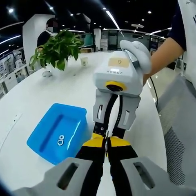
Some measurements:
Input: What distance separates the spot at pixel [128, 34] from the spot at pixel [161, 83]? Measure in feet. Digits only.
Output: 15.0
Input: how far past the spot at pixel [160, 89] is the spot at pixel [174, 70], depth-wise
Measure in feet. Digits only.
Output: 5.2
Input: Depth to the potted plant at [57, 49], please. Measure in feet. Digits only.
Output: 1.3
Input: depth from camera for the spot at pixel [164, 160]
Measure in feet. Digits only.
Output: 0.4
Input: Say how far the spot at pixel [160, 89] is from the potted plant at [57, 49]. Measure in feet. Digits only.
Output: 7.4
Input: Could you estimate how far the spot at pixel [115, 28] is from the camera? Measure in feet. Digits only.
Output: 14.3
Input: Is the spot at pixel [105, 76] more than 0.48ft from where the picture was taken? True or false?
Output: False
